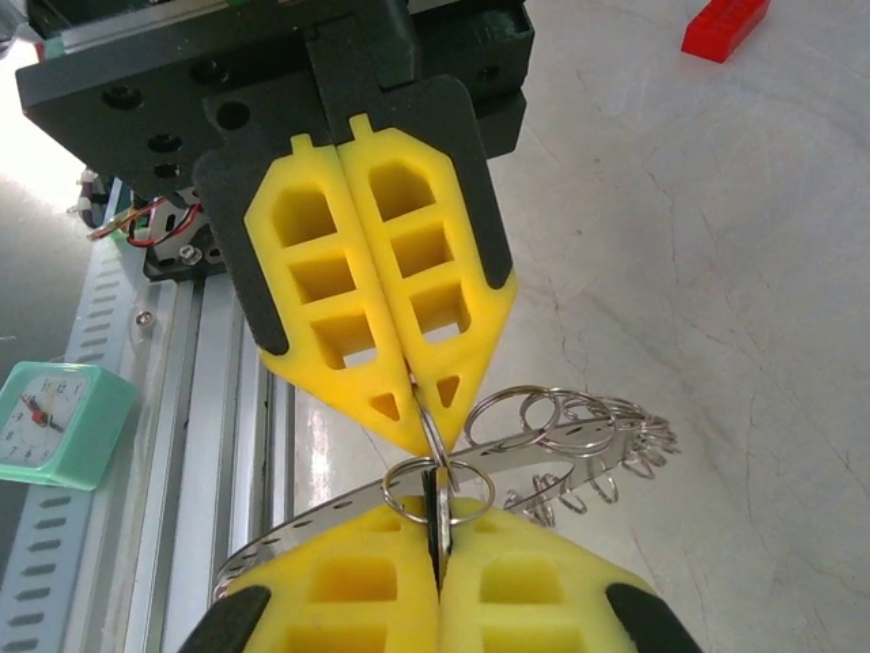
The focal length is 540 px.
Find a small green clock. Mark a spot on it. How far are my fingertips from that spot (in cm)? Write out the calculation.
Where the fingertips would meet: at (437, 530), depth ≈ 9.3 cm
Small green clock: at (64, 411), depth ≈ 27.7 cm
Ahead = object depth - fingertip depth = 27.7 - 9.3 = 18.4 cm
Right of the fingertips ≈ -19.2 cm
Down from the fingertips ≈ 0.8 cm
Straight-line distance = √(ahead² + right² + down²) = √(18.4² + (-19.2)² + 0.8²) = 26.6 cm
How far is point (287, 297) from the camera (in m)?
0.097
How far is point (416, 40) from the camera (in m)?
0.096
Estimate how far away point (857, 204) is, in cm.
29.8
